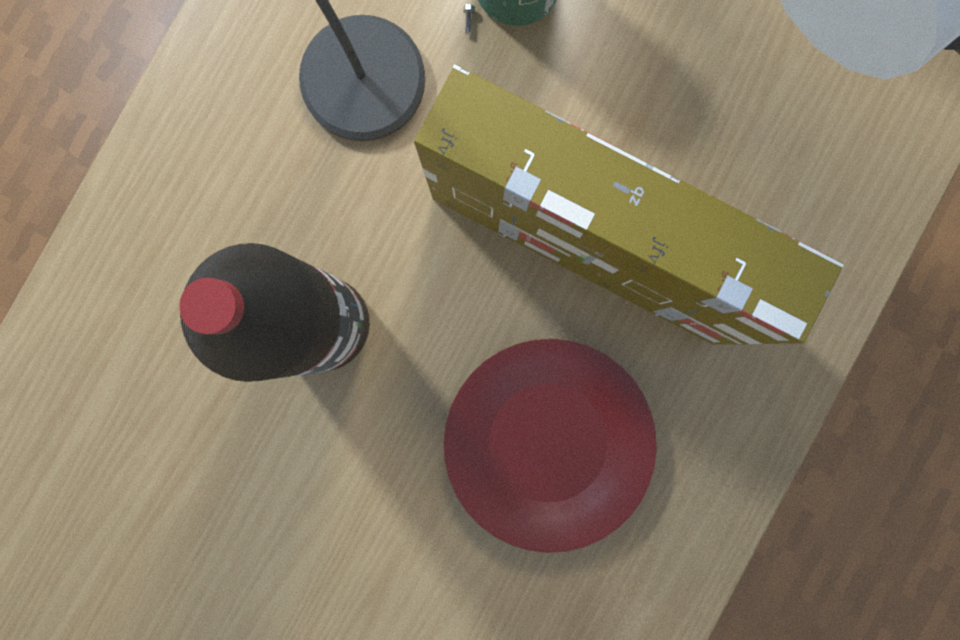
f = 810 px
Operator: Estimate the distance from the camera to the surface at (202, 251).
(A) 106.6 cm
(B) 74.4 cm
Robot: B
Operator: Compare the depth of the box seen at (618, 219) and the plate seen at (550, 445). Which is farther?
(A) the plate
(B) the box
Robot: A
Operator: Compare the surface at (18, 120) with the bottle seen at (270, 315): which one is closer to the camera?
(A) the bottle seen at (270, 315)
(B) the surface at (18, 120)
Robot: A
